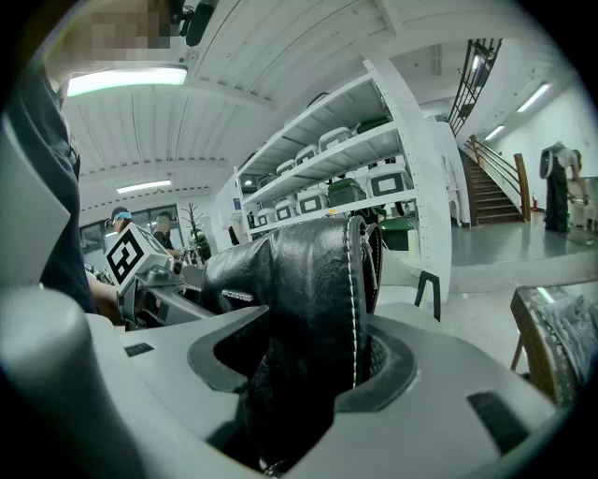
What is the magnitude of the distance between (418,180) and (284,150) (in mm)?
1443

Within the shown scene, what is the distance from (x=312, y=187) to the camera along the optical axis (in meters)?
1.805

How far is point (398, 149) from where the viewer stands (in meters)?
0.995

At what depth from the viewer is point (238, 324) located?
74 millimetres

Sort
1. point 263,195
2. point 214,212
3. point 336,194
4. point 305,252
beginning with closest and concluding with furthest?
1. point 305,252
2. point 336,194
3. point 263,195
4. point 214,212

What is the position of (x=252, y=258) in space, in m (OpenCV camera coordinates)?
(-0.040, 0.016, 0.115)

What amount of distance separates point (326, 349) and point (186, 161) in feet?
12.606

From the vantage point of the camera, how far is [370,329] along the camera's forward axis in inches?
2.76

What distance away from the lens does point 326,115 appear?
1024 mm

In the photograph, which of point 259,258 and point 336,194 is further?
point 336,194

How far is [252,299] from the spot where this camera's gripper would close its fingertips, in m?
0.033

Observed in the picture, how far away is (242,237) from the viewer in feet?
16.397

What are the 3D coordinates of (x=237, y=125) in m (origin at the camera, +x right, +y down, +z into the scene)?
(-1.080, -1.960, 1.938)

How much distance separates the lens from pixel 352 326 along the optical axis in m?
0.071

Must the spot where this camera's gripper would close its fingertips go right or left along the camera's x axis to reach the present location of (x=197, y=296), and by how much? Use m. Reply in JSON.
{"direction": "left", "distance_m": 0.160}

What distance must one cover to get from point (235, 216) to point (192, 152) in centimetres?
292.6

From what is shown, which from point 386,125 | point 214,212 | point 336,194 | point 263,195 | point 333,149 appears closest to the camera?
point 386,125

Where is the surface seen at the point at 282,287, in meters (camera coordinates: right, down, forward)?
(-0.013, 0.035, 0.099)

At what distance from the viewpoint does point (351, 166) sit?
4.496 feet

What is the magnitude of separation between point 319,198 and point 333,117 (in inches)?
31.48

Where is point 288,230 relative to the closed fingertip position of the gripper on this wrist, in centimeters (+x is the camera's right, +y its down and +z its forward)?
(-0.2, -6.0, 0.0)

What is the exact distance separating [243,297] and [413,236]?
3.338 ft

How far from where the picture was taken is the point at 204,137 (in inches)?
76.97

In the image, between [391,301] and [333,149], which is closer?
[391,301]

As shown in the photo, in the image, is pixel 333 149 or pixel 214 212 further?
pixel 214 212

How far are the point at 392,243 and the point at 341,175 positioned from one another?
0.994 metres

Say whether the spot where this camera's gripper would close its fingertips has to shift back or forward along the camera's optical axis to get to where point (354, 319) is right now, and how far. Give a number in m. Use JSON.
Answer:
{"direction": "back", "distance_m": 0.034}
